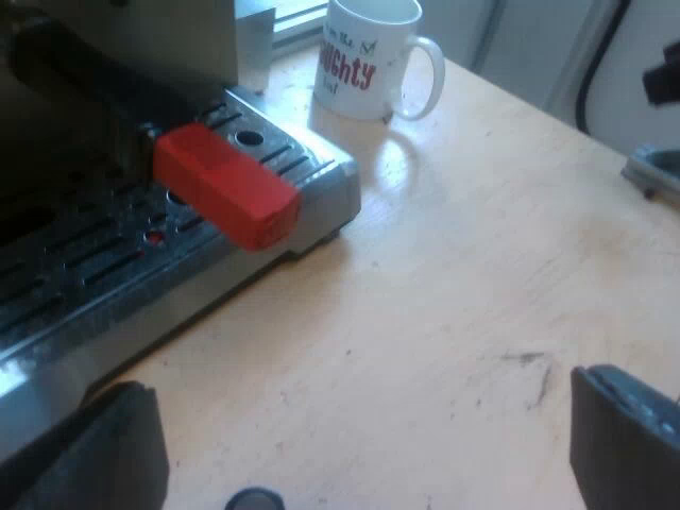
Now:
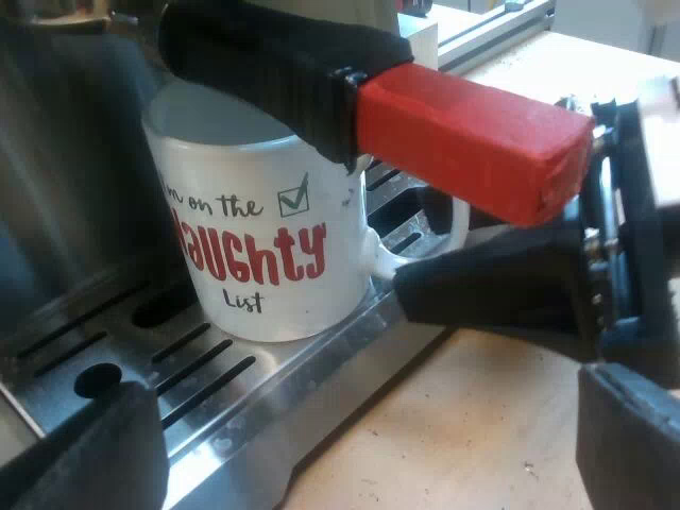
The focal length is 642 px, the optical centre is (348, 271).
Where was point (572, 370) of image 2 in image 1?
[331, 326]
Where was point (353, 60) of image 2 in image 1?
[156, 114]
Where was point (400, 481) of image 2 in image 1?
[180, 402]
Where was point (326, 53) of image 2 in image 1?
[136, 106]
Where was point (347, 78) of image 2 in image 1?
[148, 132]
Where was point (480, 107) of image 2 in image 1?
[233, 172]
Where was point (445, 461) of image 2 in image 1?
[219, 389]
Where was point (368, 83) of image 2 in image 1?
[162, 137]
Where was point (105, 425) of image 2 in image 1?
on the gripper
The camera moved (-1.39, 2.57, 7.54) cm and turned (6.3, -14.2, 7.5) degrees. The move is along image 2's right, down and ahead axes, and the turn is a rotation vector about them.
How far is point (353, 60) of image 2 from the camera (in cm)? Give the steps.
Same point in image 1: (156, 114)
Lens distortion: small
Corrected for the turn = (156, 114) rotated by (-6.3, 14.2, -7.5) degrees = (309, 207)
Parallax in y = 207 − 60 = 147 px
Pixels from centre = 207 − 271 = -64 px
Depth = (focal length × move down − pixels from centre × move ahead) / parallax = (642 × 2.57 − (-64) × 7.54) / 147 = (1649.94 − (-482.56)) / 147 = 2132.5 / 147 = 14.5 cm
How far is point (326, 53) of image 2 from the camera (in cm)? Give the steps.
Same point in image 1: (136, 106)
Lens distortion: small
Corrected for the turn = (136, 106) rotated by (-6.3, 14.2, -7.5) degrees = (291, 203)
Parallax in y = 203 − 53 = 150 px
Pixels from centre = 203 − 271 = -68 px
Depth = (focal length × move down − pixels from centre × move ahead) / parallax = (642 × 2.57 − (-68) × 7.54) / 150 = (1649.94 − (-512.72)) / 150 = 2162.66 / 150 = 14.4 cm
